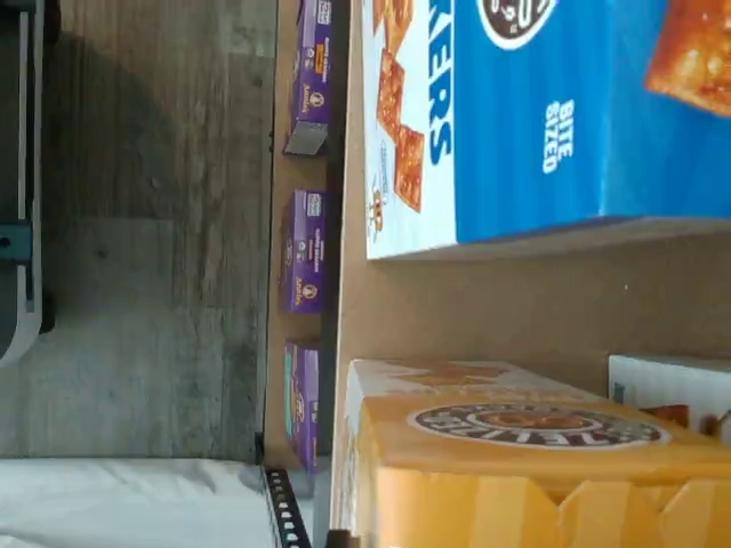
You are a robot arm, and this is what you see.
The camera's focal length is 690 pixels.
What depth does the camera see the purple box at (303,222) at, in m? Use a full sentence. In camera coordinates, the purple box at (303,222) has a depth of 0.770 m.
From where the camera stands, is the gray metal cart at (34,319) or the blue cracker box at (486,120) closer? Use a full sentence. Weighing the gray metal cart at (34,319) against the blue cracker box at (486,120) for camera distance, the nearer is the blue cracker box.
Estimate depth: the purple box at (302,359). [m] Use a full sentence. The purple box at (302,359) is at a depth of 0.794 m.
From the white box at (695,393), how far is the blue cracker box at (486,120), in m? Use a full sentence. The vector from the white box at (695,393) to the blue cracker box at (486,120) has a length of 0.171 m.
